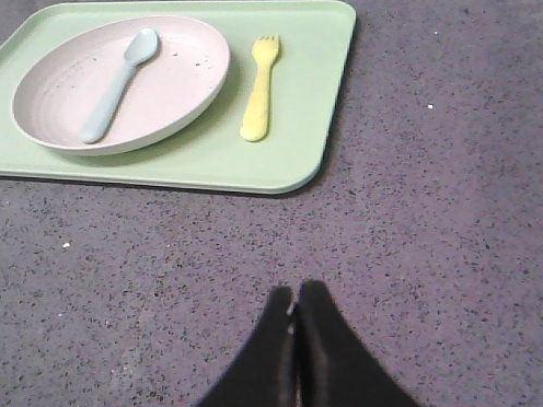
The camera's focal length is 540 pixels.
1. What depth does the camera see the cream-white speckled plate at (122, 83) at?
50.3 centimetres
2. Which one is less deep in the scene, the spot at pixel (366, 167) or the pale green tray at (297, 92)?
the spot at pixel (366, 167)
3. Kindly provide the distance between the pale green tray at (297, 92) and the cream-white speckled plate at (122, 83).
16.4 centimetres
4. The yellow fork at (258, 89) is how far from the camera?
47.8 centimetres
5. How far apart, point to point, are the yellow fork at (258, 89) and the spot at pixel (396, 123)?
12.7 centimetres
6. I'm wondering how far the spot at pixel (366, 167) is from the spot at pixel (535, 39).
21.9 centimetres
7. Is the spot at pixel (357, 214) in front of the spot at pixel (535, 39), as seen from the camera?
yes
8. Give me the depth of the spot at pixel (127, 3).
61.4 centimetres
